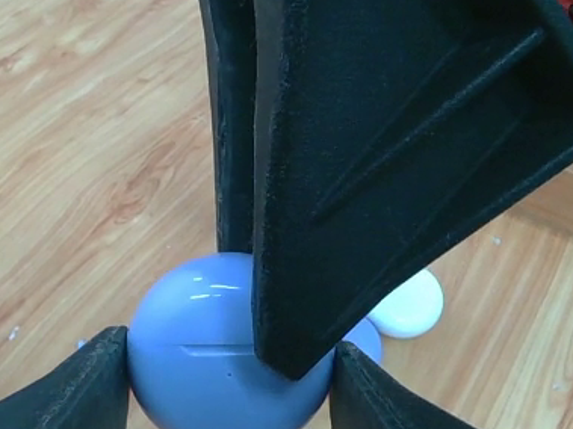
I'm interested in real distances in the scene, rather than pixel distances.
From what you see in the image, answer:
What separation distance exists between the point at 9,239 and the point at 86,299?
0.249ft

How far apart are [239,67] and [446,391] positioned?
258mm

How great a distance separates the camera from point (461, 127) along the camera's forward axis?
0.368 ft

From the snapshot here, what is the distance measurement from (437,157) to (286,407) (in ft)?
0.206

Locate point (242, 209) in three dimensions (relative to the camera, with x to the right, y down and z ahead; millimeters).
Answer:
(-10, -1, 138)

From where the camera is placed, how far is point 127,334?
0.447 feet

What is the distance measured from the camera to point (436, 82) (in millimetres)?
107

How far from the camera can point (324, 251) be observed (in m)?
0.115

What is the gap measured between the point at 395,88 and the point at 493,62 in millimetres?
16

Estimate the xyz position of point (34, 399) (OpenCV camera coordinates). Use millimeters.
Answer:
(-42, 31, 92)

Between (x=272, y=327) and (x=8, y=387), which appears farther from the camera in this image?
(x=8, y=387)

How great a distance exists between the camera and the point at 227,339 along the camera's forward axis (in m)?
0.126

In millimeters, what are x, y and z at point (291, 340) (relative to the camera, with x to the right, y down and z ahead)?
(1, 26, 121)

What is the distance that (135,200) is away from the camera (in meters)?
0.406

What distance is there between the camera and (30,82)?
48.1 centimetres

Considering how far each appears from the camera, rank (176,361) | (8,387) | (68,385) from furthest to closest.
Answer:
(8,387) > (176,361) > (68,385)

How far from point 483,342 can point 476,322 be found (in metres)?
0.013

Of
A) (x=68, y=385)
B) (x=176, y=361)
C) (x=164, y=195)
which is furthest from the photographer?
(x=164, y=195)

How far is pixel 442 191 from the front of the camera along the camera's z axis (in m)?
0.117

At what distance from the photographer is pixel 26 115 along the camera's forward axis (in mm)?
456

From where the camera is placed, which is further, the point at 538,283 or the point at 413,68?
the point at 538,283

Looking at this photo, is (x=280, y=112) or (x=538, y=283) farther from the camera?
(x=538, y=283)

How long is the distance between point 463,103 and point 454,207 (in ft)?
0.071
